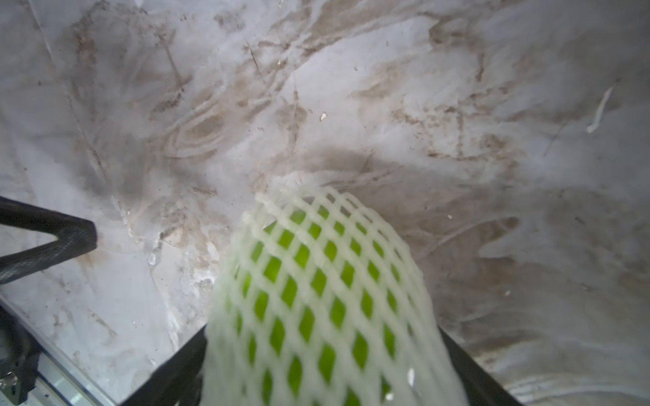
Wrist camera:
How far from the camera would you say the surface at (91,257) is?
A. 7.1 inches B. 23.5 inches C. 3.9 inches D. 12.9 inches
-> A. 7.1 inches
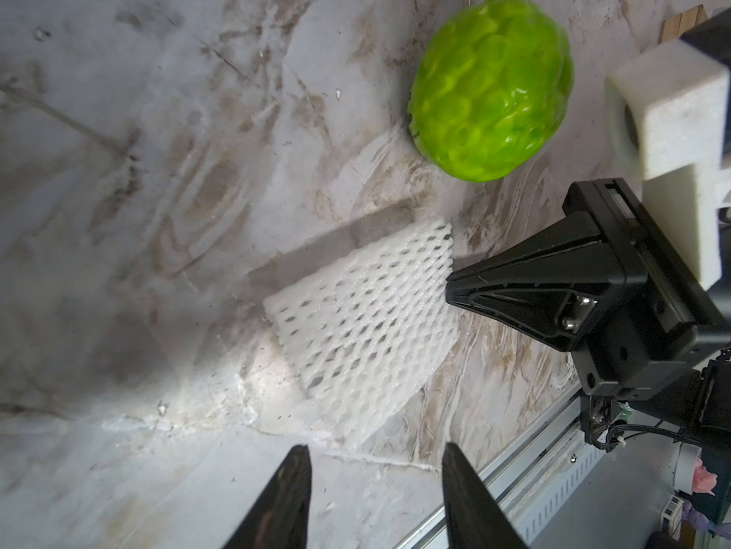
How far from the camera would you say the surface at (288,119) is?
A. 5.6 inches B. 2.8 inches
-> A. 5.6 inches
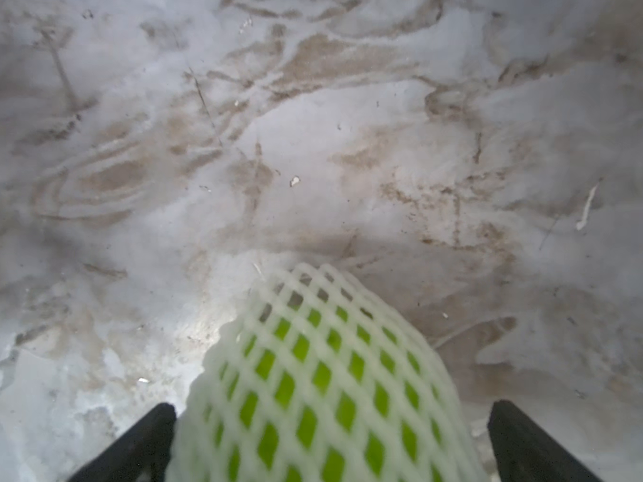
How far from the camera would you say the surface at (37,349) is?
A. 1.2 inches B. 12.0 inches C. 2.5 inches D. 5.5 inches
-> D. 5.5 inches
